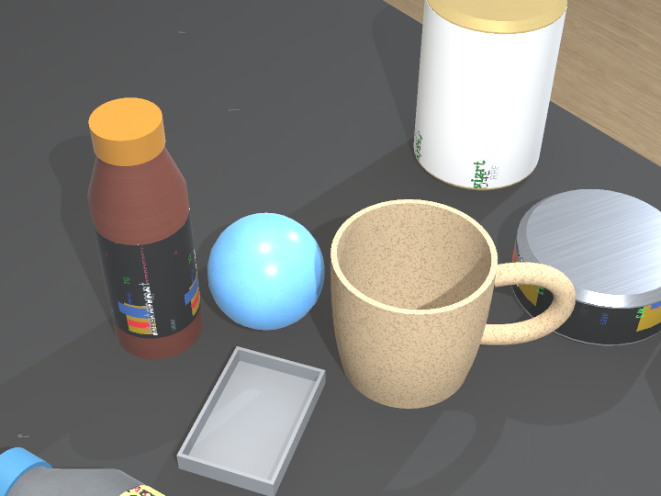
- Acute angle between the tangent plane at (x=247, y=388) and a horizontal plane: 0 degrees
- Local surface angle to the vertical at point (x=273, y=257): 54 degrees
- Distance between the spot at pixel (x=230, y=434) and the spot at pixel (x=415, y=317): 10 cm
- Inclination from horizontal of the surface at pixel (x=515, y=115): 90 degrees
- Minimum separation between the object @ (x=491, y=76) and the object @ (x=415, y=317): 9 cm
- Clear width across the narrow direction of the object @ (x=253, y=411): 4 cm
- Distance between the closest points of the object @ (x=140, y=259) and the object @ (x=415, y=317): 6 cm
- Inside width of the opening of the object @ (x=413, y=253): 7 cm
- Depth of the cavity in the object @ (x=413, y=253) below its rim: 7 cm
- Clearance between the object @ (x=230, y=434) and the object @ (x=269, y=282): 1 cm
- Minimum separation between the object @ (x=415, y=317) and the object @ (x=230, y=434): 1 cm
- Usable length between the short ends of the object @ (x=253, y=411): 6 cm
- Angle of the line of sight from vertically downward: 47 degrees
